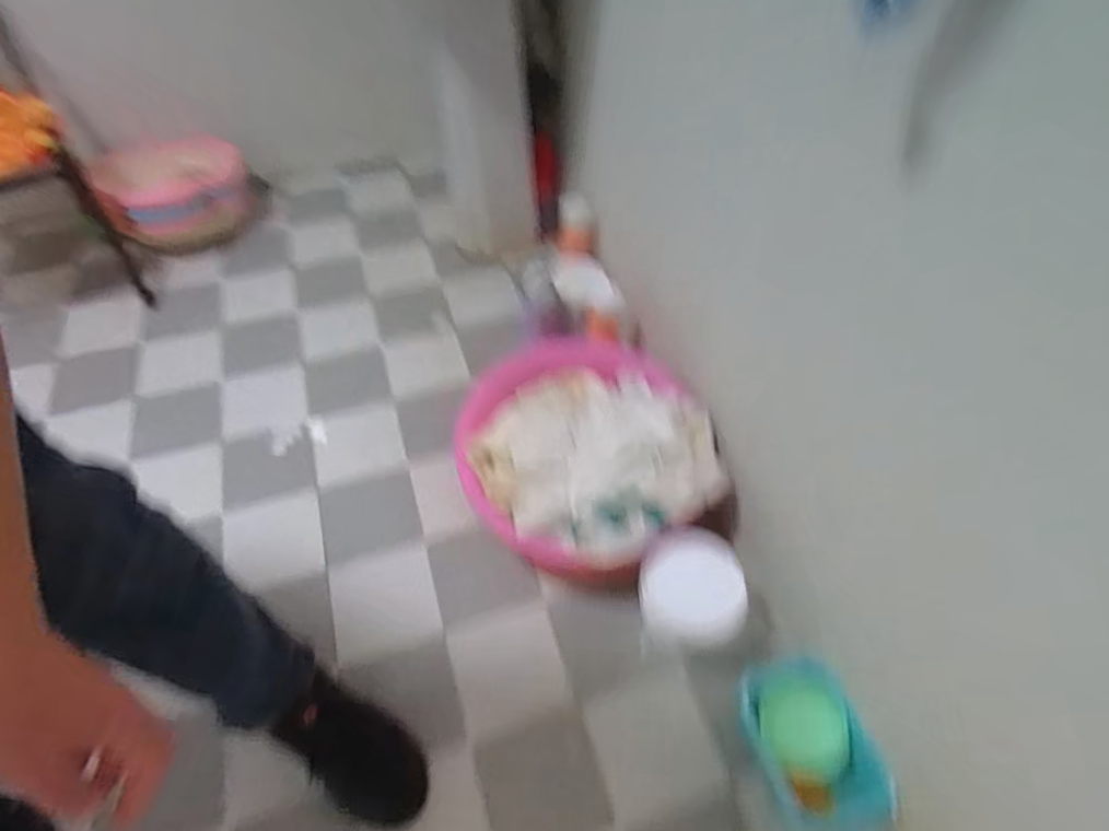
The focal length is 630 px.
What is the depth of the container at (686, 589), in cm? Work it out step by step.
Opposite edges: (695, 528), (695, 650)
Real size ~ 16.7 cm
Apparent size = 650 - 528 = 122 px
Distance from the camera = focal length * real size / apparent size = 630 * 16.7 / 122 = 86.2 cm
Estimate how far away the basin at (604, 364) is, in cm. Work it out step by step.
Opposite edges: (606, 341), (530, 564)
Real size ~ 36.4 cm
Apparent size = sqrt((606 - 530)**2 + (564 - 341)**2) = 236 px
Distance from the camera = focal length * real size / apparent size = 630 * 36.4 / 236 = 97.2 cm
